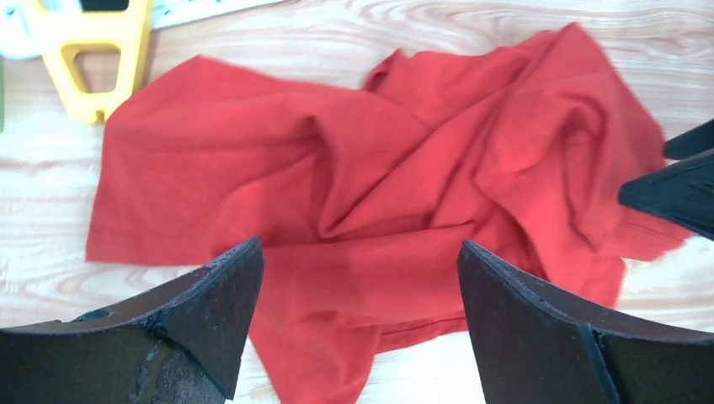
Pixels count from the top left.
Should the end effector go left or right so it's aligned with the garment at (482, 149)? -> right
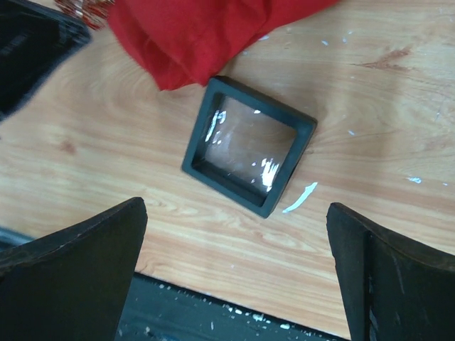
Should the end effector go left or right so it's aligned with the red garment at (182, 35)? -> left
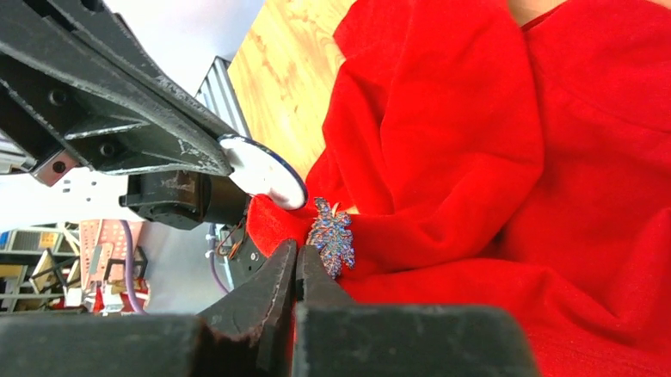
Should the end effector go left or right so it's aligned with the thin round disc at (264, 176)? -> left
